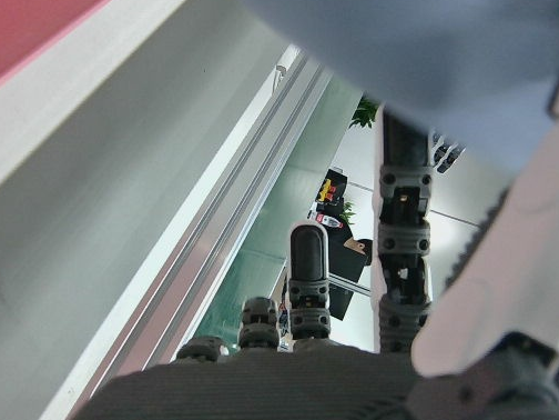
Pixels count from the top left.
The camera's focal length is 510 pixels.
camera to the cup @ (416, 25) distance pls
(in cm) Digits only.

9.9

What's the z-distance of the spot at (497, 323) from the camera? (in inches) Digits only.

2.8

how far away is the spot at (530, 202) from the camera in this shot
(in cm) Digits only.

7.4

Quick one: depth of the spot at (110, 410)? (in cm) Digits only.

8.1

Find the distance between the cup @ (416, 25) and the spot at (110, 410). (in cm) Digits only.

8.8

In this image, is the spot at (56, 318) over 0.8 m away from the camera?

No

